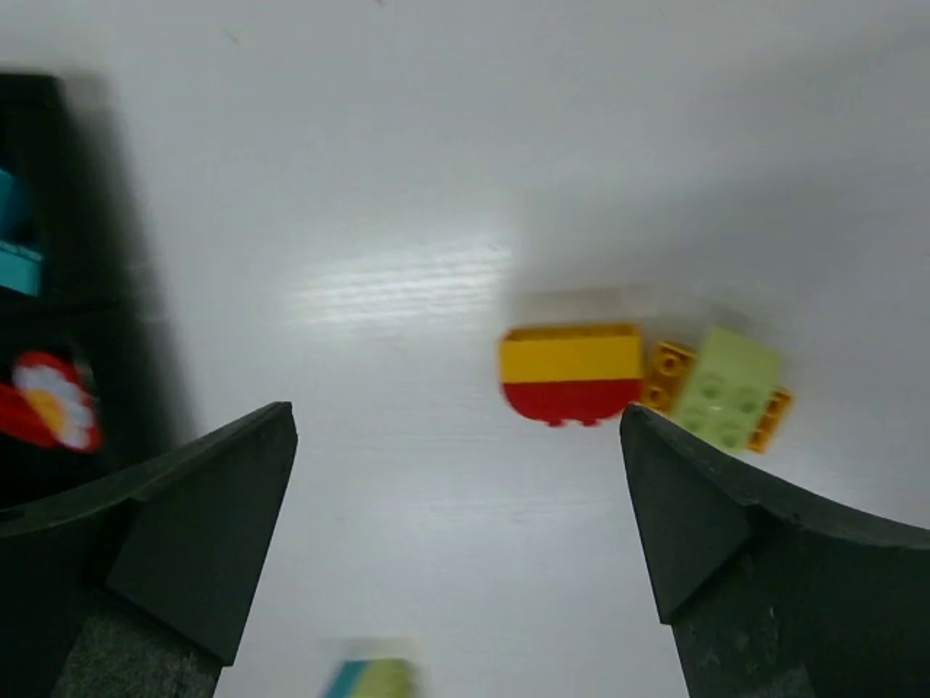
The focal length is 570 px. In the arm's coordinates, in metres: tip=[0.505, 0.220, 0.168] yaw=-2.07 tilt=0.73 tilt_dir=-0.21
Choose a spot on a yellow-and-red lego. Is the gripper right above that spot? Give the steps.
Yellow-and-red lego: at (576, 371)
Going straight down, the gripper lands at: (529, 342)
Offset right in the picture: about 0.021 m
Offset up in the picture: about -0.012 m
Picture right, in the arm's axes = (cos(yaw), sin(yaw)) = (cos(-2.07), sin(-2.07)) = (-0.479, -0.878)
Picture up, in the arm's axes = (-sin(yaw), cos(yaw)) = (0.878, -0.479)
Move = offset right * picture right + offset up * picture up = 0.021 * (-0.479, -0.878) + (-0.012) * (0.878, -0.479) = (-0.021, -0.013) m
Goal = tip + move = (0.505, 0.220) + (-0.021, -0.013) = (0.484, 0.207) m
Distance to move = sqrt((-0.021)^2 + (-0.013)^2) = 0.025 m
Lined up (within 0.02 m)? 0.025 >= 0.02, so no
